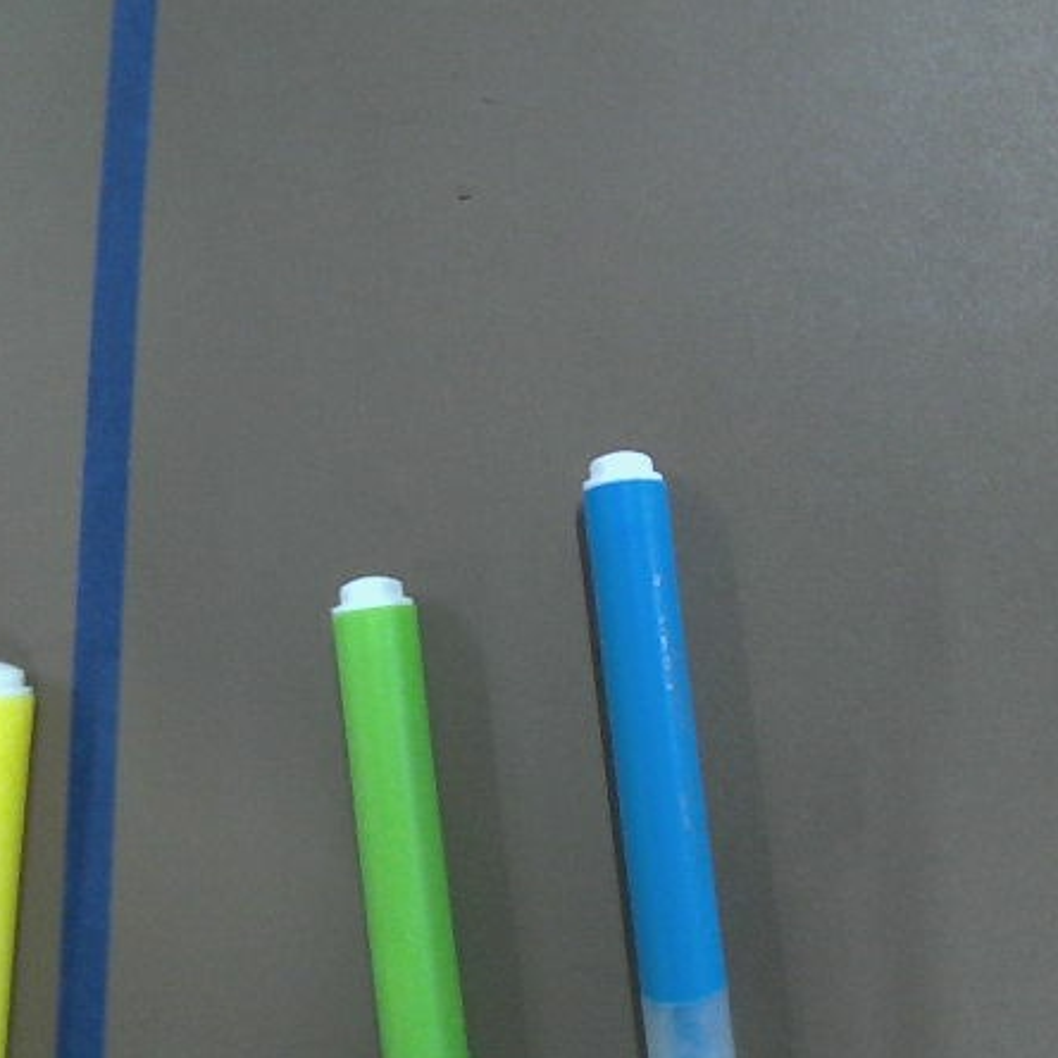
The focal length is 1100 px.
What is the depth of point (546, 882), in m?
0.208
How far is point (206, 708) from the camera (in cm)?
21.9
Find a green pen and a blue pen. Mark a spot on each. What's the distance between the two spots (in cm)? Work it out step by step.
Green pen: pixel (420, 1023), depth ≈ 19.5 cm
Blue pen: pixel (644, 654), depth ≈ 19.8 cm
Gap across the image ≈ 7.6 cm
Depth gap = 19.8 - 19.5 = 0.3 cm
Straight-line distance = √(gap across the image² + depth gap²) = √(7.6² + 0.3²) = 7.6 cm
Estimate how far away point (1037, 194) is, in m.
0.213
